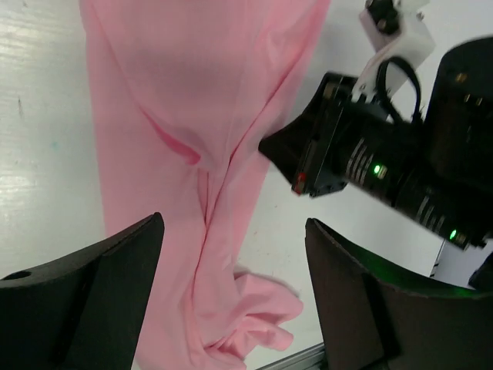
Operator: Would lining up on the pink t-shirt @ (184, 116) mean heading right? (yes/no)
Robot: no
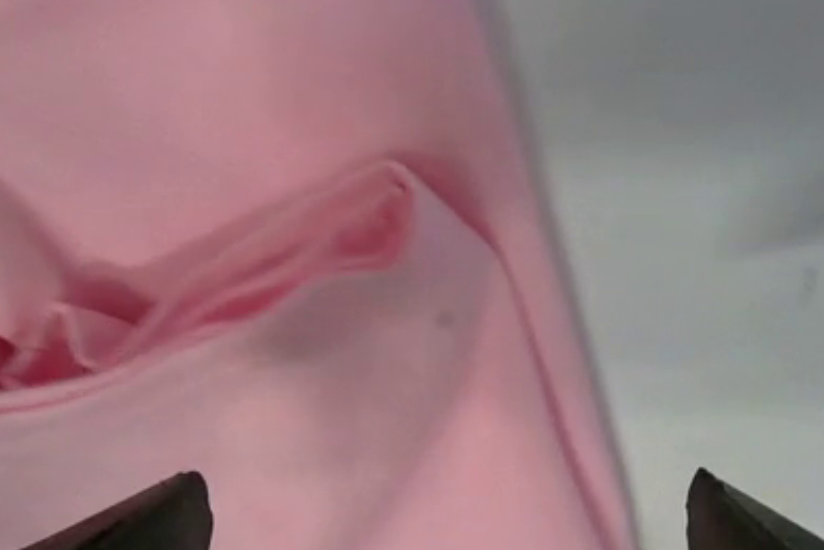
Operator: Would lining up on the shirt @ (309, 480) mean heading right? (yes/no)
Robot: no
